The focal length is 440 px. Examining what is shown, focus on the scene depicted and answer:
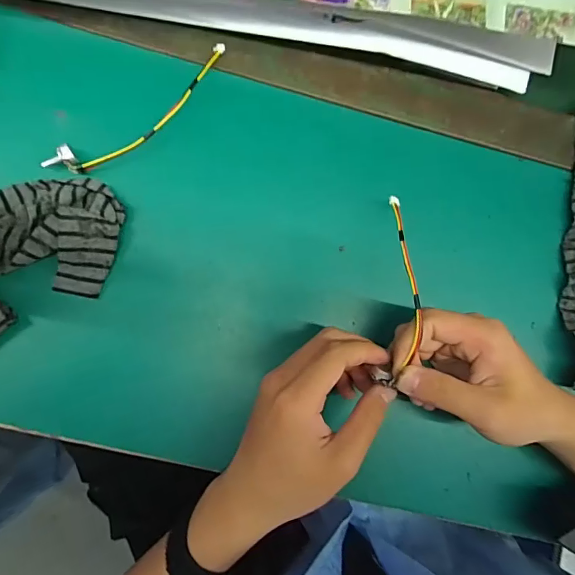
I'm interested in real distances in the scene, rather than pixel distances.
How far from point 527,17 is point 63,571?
1313 millimetres

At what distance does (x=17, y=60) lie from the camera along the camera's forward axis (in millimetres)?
352

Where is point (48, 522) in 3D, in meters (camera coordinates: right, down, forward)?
(-0.539, 0.533, 1.037)

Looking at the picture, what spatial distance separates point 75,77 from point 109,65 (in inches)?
1.15

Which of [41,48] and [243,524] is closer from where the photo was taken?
[243,524]

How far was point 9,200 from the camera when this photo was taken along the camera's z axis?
1.098 ft

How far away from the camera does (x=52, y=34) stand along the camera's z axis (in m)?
0.350

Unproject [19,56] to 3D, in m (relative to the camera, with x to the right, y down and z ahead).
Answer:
(-0.209, -0.181, 0.351)

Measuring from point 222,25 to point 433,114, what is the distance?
18.1cm

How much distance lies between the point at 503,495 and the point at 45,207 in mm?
408

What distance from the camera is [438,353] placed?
0.308 metres

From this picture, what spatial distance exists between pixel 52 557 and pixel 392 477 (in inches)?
40.95

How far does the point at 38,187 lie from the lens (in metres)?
0.334

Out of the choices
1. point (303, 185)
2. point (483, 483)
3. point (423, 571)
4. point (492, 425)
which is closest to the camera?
point (492, 425)

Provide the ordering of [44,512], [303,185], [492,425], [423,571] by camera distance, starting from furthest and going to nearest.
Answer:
[44,512]
[303,185]
[423,571]
[492,425]

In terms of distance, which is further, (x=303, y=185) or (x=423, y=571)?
(x=303, y=185)

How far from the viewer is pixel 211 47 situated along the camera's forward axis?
1.163 feet

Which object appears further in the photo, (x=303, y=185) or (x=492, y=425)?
(x=303, y=185)

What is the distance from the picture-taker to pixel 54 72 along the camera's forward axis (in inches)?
14.27

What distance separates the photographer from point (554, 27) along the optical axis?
298 millimetres

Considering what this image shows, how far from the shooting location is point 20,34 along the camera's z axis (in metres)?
0.345

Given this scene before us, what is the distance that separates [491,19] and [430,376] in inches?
9.75

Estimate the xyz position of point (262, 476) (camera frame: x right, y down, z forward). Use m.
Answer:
(-0.015, 0.116, 0.274)
